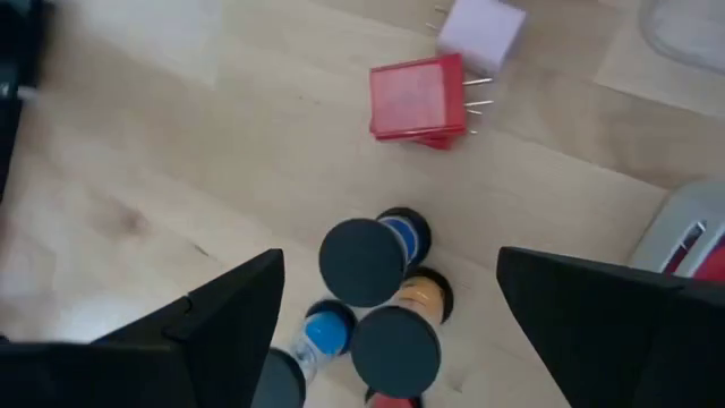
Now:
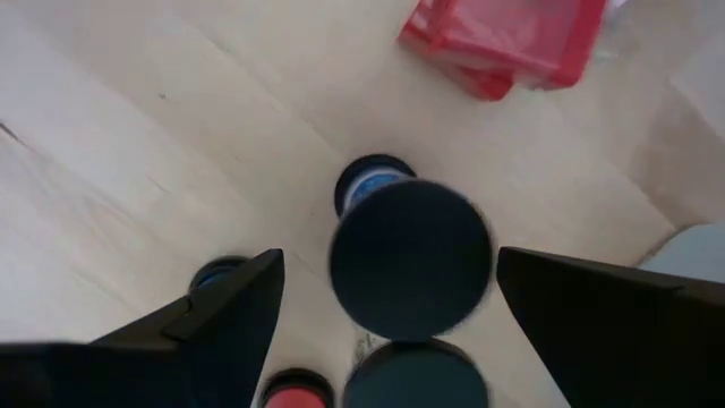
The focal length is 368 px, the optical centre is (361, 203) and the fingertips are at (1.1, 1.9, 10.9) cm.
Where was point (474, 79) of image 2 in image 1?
[425, 143]
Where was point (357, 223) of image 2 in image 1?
[327, 245]
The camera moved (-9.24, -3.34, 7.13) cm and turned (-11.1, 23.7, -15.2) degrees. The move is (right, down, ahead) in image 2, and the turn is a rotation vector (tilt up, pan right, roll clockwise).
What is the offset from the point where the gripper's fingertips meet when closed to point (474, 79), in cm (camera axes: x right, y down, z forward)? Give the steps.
Match in image 1: (425, 143)
Lens distortion: small
With the camera's turn undone = (425, 143) rotated by (11.1, -23.7, 15.2) degrees = (296, 65)
Disparity in x = 296 - 474 = -178 px
Pixels from centre = 296 - 361 = -65 px
Depth = (focal length · move right - pixels from centre · move ahead) / disparity = (368 · (-9.24) - (-65) · 7.13) / (-178) = (-3400.32 - (-463.45)) / (-178) = -2936.87 / (-178) = 16.5 cm
Right of the camera = (x - centre x) · depth / focal length = (474 - 361) · 16.5 / 368 = 5.1 cm
Down from the camera = (y - centre y) · depth / focal length = (79 - 203) · 16.5 / 368 = -5.6 cm
From the fingertips = (right, down, depth) - fingertips = (5.1, -5.6, 16.5) - (1.1, 1.9, 10.9) = (4.0, -7.5, 5.6) cm
Would closing now pinch that exact spot? no
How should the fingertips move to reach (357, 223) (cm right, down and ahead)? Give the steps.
Match in image 1: (327, 245)
Lens distortion: small
With the camera's turn undone = (327, 245) rotated by (11.1, -23.7, 15.2) degrees = (157, 140)
Disparity in x = 157 - 357 = -200 px
Pixels from centre = 157 - 361 = -204 px
Depth = (focal length · move right - pixels from centre · move ahead) / disparity = (368 · (-9.24) - (-204) · 7.13) / (-200) = (-3400.32 - (-1454.52)) / (-200) = -1945.8 / (-200) = 9.7 cm
Right of the camera = (x - centre x) · depth / focal length = (357 - 361) · 9.7 / 368 = -0.1 cm
Down from the camera = (y - centre y) · depth / focal length = (223 - 203) · 9.7 / 368 = 0.5 cm
From the fingertips = (right, down, depth) - fingertips = (-0.1, 0.5, 9.7) - (1.1, 1.9, 10.9) = (-1.2, -1.4, -1.2) cm
Would closing now pinch that exact spot? maybe
